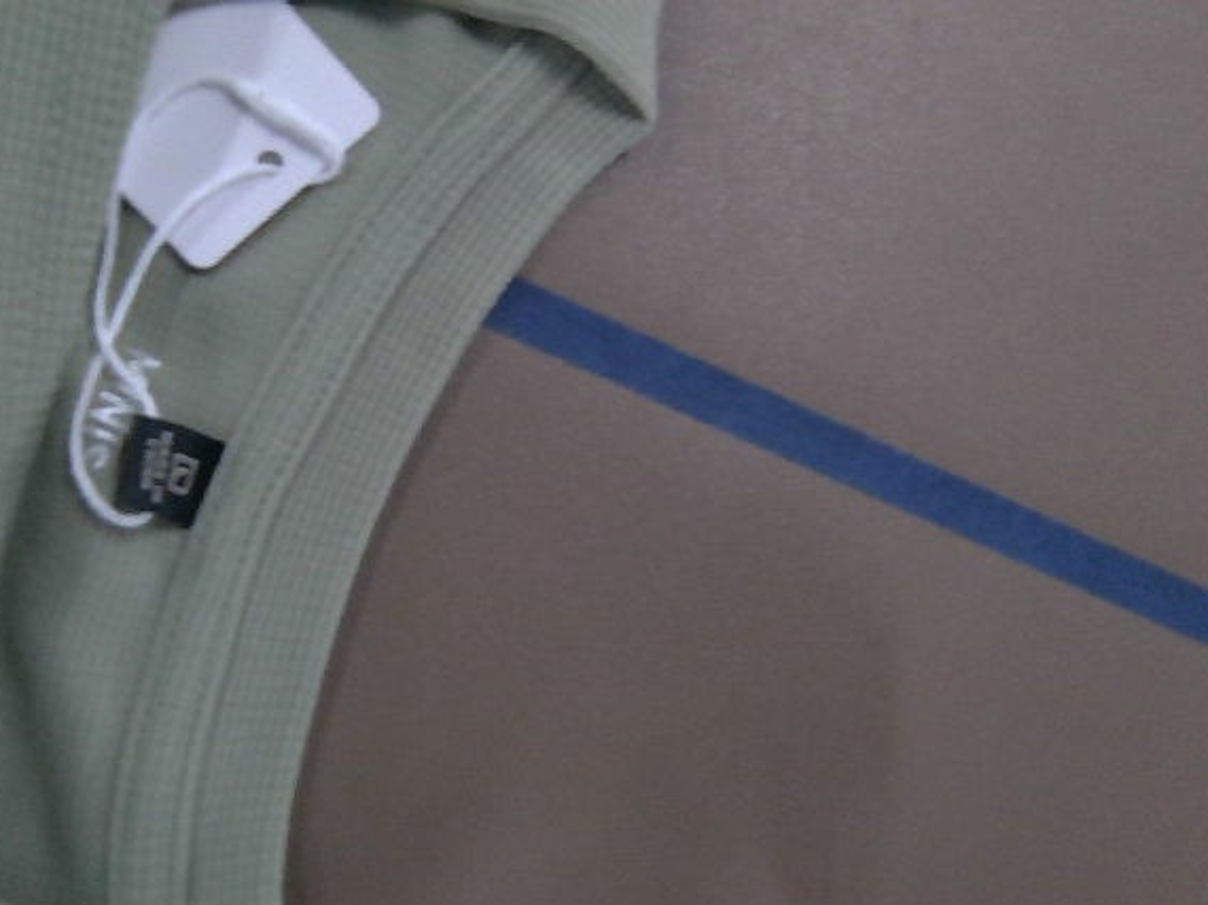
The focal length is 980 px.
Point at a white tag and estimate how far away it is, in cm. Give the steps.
Position in the image: (244, 90)
Edges: (134, 206), (316, 38)
Apparent span = sqrt((316 - 134)**2 + (206 - 38)**2) = 248 px
Physical span ~ 4.0 cm
Distance = focal length * physical span / apparent span = 980 * 4.0 / 248 = 15.8 cm
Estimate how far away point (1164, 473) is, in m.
0.189
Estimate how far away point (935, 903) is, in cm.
17.9
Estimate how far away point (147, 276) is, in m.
0.152
